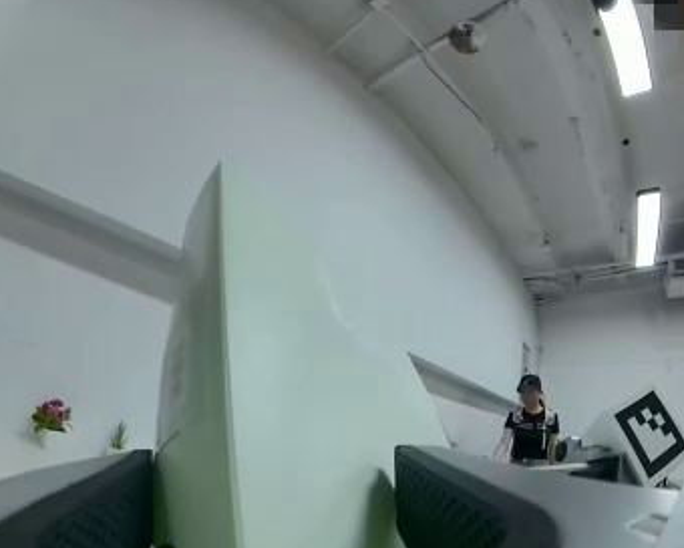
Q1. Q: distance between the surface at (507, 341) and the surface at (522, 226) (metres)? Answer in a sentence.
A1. The estimated distance from the surface at (522, 226) to the surface at (507, 341) is 1.25 m.

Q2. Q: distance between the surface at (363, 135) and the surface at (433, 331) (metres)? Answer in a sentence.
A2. The estimated distance from the surface at (433, 331) to the surface at (363, 135) is 1.32 m.

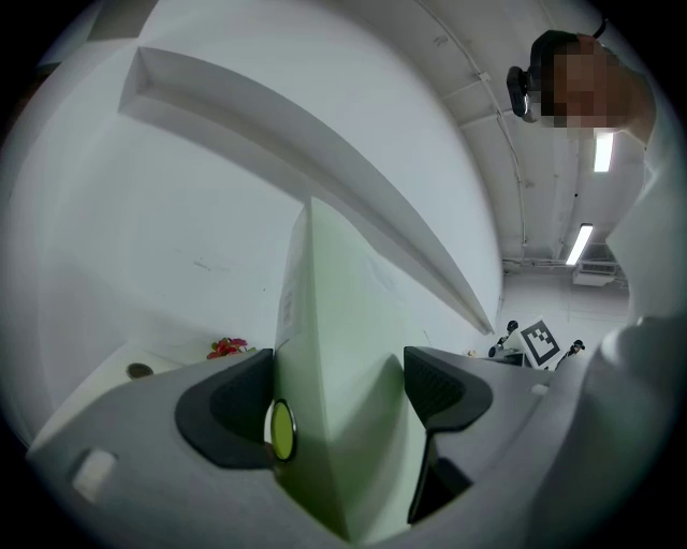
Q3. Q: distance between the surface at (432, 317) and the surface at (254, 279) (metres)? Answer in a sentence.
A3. The estimated distance from the surface at (254, 279) to the surface at (432, 317) is 1.07 m.

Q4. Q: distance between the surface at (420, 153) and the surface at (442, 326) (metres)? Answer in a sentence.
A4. The estimated distance from the surface at (442, 326) to the surface at (420, 153) is 1.19 m.

